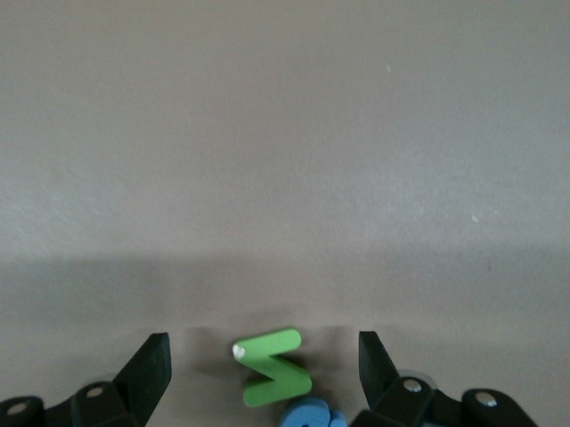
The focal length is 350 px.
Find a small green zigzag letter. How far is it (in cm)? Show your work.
Position in the image: (272, 367)
Edge pixels: (264, 334), (279, 400)
Size in the image = √((279 - 264)² + (400 - 334)²) = 68 px
Actual size ≈ 3.0 cm
Depth = focal length × actual size / size in the image = 350 × 3.0 / 68 = 15.4 cm
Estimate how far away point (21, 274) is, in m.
0.166
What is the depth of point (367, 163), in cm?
17.4
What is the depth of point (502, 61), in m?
0.181
